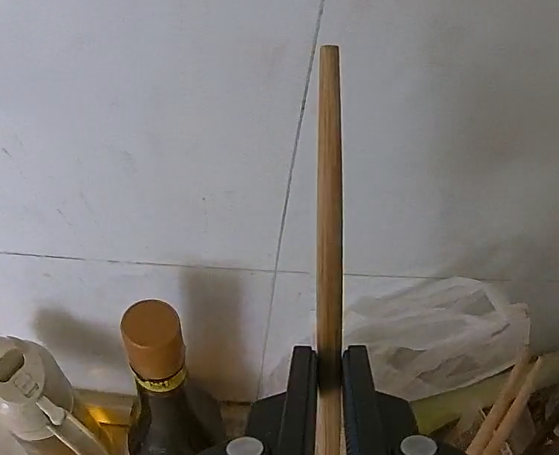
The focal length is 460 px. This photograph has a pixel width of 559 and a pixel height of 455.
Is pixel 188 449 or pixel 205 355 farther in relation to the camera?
pixel 205 355

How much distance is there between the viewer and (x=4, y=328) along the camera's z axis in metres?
0.315

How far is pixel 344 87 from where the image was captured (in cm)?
18.9

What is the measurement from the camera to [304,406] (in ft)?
0.303

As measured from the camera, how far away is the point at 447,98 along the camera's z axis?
0.192 metres

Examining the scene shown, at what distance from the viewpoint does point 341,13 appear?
0.165 m

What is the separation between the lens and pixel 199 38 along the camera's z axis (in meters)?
0.172

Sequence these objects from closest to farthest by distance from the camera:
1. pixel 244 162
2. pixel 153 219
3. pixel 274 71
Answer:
pixel 274 71
pixel 244 162
pixel 153 219

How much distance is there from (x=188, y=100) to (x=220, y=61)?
0.91 inches

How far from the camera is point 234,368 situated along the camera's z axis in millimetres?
349

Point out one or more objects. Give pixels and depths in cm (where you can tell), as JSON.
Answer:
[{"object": "white tiled wall", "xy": [99, 33], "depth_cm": 16.6}, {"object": "light wooden chopstick", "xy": [327, 196]}, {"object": "brown-capped bottle", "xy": [155, 375], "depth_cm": 23.4}]

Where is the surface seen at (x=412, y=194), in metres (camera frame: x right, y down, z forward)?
(0.069, -0.018, 0.231)

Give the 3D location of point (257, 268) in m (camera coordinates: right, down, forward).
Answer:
(-0.013, 0.024, 0.269)

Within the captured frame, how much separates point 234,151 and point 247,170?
0.042 ft

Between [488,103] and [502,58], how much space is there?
0.96 inches

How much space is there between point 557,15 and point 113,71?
0.195 m

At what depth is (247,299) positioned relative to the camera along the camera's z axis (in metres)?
0.289

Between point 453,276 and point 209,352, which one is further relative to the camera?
point 209,352
